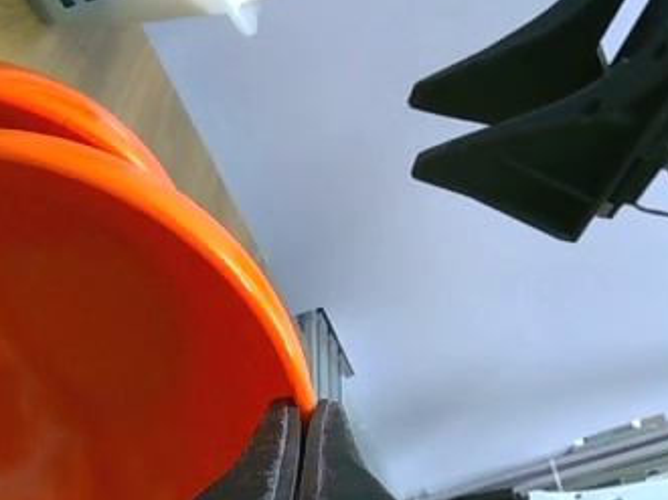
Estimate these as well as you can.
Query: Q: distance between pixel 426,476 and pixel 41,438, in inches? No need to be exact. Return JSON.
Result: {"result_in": 33}
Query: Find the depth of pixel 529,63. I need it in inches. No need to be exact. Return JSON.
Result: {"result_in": 15}
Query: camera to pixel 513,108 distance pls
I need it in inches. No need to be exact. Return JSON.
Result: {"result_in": 16}
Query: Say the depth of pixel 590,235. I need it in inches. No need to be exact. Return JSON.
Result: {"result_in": 30}
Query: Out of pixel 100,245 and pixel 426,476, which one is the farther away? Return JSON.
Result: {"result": "pixel 426,476"}
